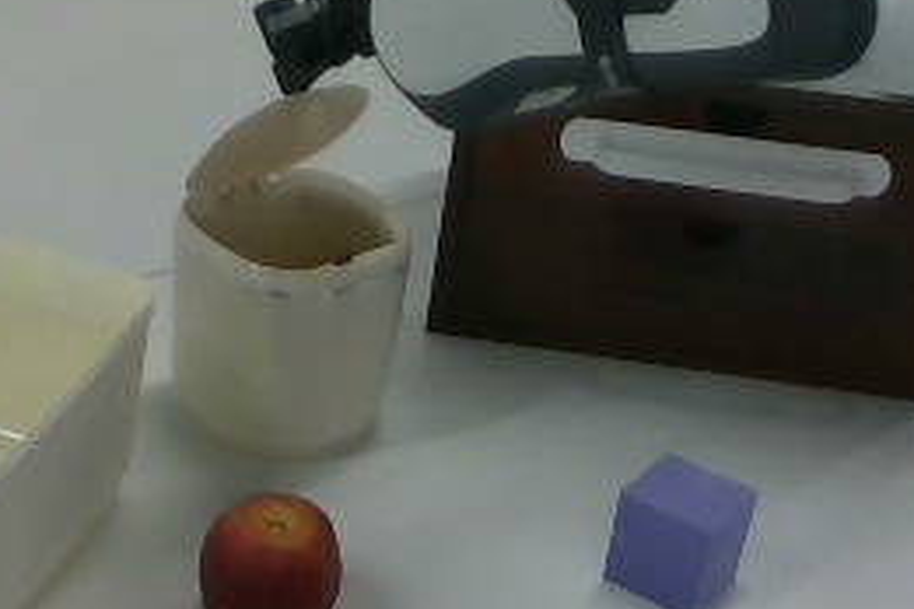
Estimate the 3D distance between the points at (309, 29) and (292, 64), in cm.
3.1
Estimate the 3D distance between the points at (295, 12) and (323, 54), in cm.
5.0
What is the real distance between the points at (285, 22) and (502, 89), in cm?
25.7
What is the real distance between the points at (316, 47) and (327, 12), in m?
0.069
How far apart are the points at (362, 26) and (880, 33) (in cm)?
40.8
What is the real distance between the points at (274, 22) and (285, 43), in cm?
1.2
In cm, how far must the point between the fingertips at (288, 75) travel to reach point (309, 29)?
4.9
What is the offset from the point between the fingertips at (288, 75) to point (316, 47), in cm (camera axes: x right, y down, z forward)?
1.6, -0.8, -4.8
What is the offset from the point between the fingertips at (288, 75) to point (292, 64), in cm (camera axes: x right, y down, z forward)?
0.2, 0.5, -6.3
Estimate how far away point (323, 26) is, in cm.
113.9
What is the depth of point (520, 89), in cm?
90.0
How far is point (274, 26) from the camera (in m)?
1.134
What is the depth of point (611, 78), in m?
0.858
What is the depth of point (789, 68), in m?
0.800
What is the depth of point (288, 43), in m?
1.139
